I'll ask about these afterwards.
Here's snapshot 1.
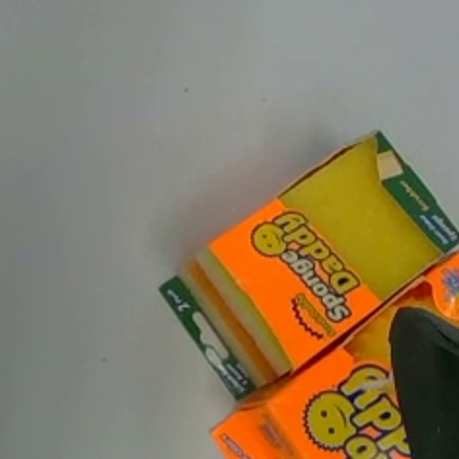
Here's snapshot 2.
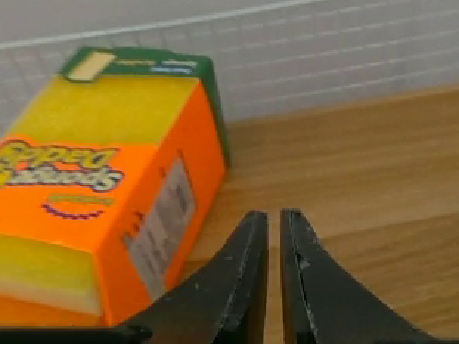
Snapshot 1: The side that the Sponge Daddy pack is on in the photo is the right.
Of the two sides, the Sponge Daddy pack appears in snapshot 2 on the left.
